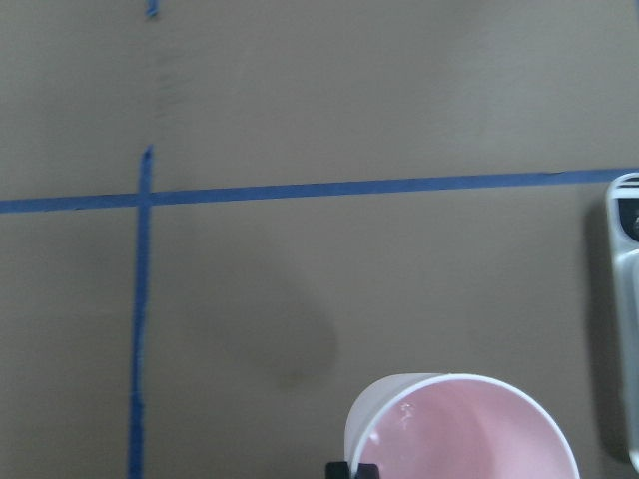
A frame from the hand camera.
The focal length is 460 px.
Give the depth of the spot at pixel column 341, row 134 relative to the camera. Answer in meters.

~0.351m

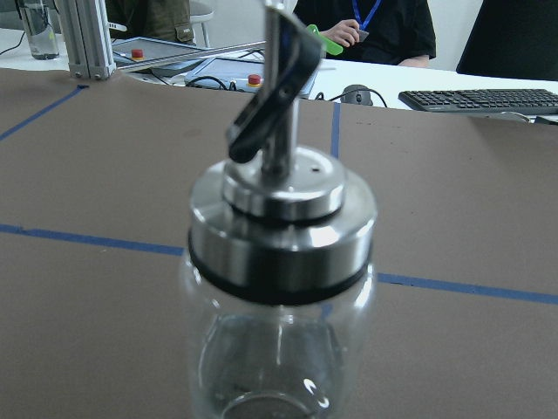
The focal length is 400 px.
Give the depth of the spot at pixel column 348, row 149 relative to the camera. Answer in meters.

~0.518m

